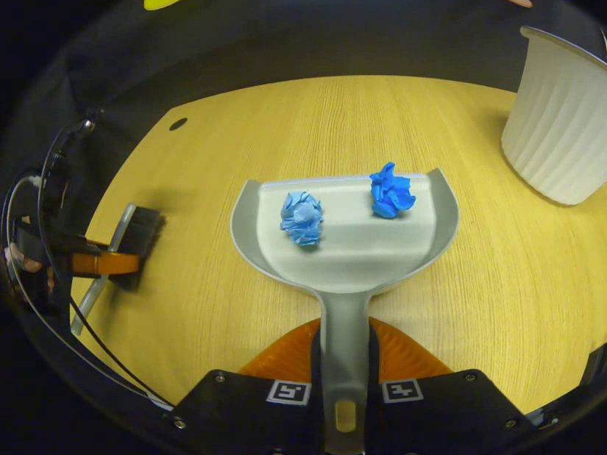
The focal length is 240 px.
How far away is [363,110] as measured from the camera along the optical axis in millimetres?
301

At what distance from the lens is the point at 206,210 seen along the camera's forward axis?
257mm

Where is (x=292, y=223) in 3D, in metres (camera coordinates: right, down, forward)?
(-0.009, -0.004, 0.181)

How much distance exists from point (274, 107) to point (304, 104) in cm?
5.3

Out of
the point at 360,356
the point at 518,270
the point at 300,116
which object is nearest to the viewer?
the point at 360,356

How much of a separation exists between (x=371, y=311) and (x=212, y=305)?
14.3cm

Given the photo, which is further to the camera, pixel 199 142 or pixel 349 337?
pixel 199 142

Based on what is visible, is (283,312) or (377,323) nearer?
(377,323)

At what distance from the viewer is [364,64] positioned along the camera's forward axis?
0.336 meters

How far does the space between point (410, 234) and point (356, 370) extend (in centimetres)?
12.5

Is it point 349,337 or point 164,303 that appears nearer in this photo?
point 349,337

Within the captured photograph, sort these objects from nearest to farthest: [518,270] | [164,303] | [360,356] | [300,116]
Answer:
1. [360,356]
2. [518,270]
3. [164,303]
4. [300,116]

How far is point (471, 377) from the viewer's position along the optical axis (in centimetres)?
5.5

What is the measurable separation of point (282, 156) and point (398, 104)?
0.686ft

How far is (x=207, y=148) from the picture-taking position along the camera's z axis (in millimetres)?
324

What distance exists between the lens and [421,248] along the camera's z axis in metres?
0.167

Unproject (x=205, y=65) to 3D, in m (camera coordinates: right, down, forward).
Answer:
(-0.231, -0.380, 0.352)

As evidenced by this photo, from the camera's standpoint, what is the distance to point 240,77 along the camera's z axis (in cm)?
39.3

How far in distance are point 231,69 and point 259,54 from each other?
2.89 inches

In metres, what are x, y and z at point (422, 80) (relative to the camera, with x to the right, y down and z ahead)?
(0.216, -0.326, 0.327)

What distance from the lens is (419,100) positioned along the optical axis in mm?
295

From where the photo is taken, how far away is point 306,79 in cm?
38.9

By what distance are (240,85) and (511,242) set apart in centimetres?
56.9
